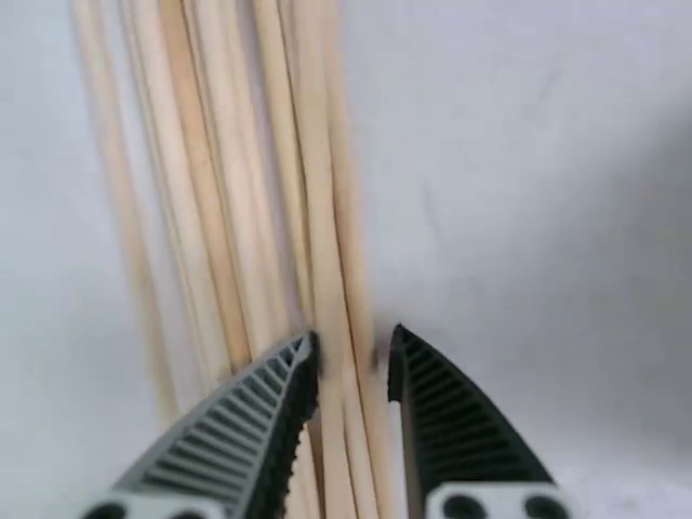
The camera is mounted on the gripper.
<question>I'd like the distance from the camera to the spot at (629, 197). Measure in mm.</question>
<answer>109 millimetres.</answer>
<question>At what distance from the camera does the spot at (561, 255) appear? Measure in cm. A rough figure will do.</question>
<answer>11 centimetres.</answer>
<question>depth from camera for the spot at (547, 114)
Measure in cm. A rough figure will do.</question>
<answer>10 centimetres.</answer>
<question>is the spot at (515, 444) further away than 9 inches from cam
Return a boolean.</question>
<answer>False</answer>
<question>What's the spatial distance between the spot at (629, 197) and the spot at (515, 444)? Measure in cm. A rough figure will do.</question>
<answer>6 centimetres.</answer>
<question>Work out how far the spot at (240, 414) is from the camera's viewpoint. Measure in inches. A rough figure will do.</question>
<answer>4 inches.</answer>
